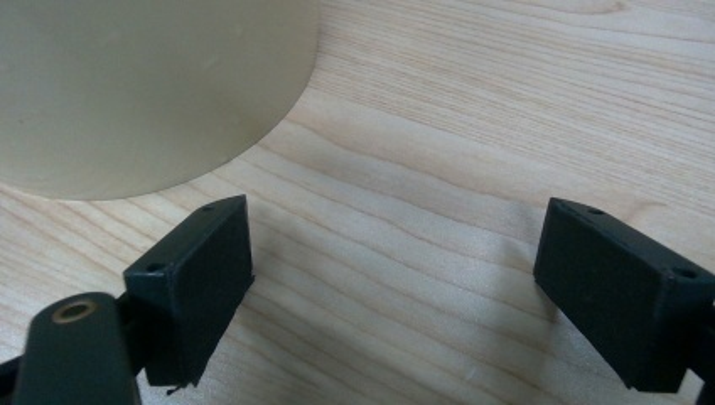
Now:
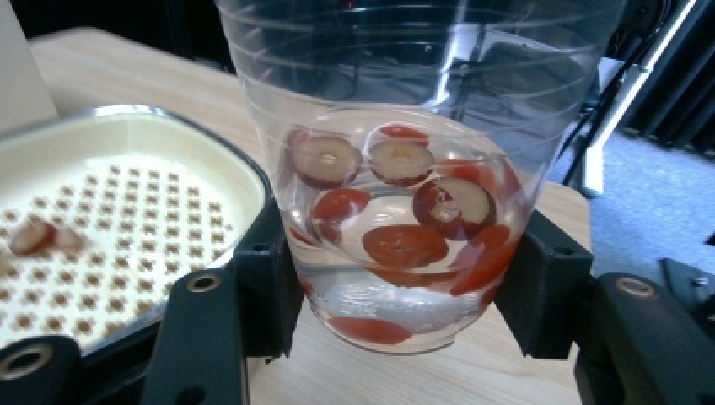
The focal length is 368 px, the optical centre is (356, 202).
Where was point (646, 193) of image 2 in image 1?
out of view
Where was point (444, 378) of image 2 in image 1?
[639, 60]
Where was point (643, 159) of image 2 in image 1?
out of view
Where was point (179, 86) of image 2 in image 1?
out of view
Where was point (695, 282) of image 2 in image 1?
out of view
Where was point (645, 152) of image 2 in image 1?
out of view
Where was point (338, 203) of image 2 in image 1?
out of view
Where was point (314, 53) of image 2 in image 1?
moved
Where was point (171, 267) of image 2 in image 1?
out of view
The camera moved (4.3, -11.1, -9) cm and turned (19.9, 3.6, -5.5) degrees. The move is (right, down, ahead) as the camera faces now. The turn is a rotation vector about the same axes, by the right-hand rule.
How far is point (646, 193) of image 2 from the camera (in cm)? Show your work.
Match in image 1: out of view, so can't triangulate
Depth ≈ 145.7 cm
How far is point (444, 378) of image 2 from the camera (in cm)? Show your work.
Match in image 1: (639, 60)
Lens distortion: small
With the camera's turn undone = (639, 60) rotated by (-19.9, -3.6, 5.5) degrees = (595, 221)
Parallax in y = 221 - 378 = -157 px
Pixels from centre = 221 - 202 = 19 px
Depth = (focal length × move down - pixels from centre × move ahead) / parallax = (368 × (-11.1) - 19 × (-9)) / (-157) = (-4084.8 - (-171)) / (-157) = -3913.8 / (-157) = 24.9 cm
